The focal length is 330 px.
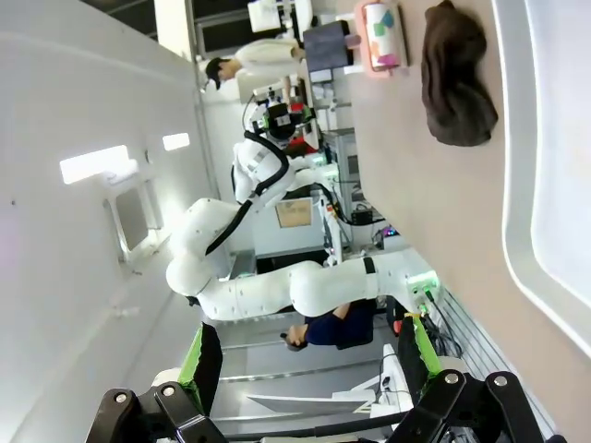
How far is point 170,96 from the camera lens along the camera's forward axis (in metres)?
4.207

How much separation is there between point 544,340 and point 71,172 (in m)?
2.673

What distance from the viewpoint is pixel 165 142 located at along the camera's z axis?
12.832 ft

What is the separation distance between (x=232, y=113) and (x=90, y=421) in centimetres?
505.7

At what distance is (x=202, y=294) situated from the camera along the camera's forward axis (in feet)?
2.805

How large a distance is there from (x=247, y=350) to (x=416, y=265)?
385.6cm

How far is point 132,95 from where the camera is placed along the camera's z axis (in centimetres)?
310.1

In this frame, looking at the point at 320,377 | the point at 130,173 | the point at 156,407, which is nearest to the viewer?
the point at 156,407

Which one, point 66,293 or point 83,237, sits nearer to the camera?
point 66,293

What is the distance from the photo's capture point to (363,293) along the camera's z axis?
0.853m

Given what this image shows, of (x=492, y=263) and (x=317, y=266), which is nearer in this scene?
(x=492, y=263)

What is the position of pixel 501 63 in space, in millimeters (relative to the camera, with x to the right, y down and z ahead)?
(168, -134, 213)

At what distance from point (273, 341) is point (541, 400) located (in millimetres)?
4314

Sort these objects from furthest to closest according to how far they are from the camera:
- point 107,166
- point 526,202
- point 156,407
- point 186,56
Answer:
point 186,56 → point 107,166 → point 526,202 → point 156,407

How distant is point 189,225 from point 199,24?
5482 mm

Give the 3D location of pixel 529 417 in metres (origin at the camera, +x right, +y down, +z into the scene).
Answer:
(0.064, 0.051, 0.064)

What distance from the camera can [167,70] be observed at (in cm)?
414.9

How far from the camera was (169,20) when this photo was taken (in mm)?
4286

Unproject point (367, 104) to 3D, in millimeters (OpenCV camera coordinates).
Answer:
(176, -301, 768)

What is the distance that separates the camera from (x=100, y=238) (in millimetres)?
2367

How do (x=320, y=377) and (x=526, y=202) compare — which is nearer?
(x=526, y=202)

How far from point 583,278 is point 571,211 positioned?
0.052 meters

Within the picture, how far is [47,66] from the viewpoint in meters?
1.735
